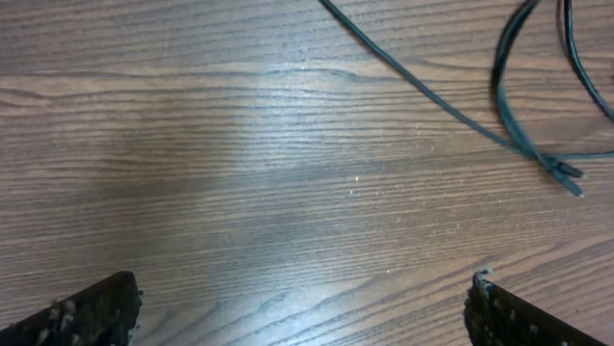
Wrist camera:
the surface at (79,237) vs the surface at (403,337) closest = The surface at (79,237).
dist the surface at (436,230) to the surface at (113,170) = 240 mm.
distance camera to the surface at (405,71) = 246 mm.
